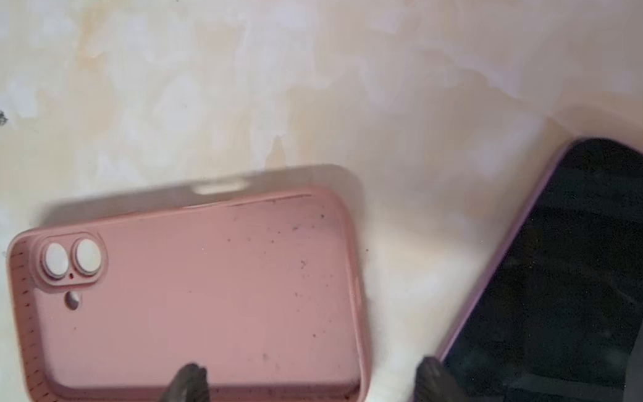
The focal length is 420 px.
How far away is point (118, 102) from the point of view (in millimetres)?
170

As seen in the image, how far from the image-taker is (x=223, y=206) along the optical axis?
0.529ft

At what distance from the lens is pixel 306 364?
0.161 metres

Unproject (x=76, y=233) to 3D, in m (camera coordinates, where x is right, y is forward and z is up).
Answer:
(-0.108, 0.181, -0.013)

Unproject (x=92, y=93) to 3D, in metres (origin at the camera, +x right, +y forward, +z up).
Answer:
(-0.099, 0.173, 0.044)

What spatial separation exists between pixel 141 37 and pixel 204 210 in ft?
0.239

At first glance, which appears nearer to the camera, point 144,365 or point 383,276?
point 383,276

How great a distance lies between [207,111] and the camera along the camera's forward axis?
0.525ft

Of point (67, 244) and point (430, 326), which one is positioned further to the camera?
point (67, 244)

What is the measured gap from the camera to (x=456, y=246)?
5.66 inches

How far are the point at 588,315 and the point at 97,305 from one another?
0.183 metres

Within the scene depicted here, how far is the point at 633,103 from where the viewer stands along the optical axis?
0.126 meters

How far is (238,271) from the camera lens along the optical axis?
16.4 cm

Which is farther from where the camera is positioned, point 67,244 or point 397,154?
point 67,244

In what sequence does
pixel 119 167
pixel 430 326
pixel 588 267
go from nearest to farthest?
pixel 588 267, pixel 430 326, pixel 119 167

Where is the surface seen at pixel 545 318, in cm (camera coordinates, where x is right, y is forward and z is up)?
(6.7, 13.2, -3.2)

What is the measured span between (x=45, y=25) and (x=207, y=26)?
82 mm

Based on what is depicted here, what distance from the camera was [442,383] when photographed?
88 mm

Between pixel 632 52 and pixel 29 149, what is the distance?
23.6 centimetres

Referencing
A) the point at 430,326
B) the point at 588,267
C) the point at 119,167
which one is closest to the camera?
the point at 588,267

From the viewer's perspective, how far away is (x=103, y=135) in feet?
0.569

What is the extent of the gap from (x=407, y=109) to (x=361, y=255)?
0.051 meters

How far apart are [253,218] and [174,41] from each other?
0.244 ft
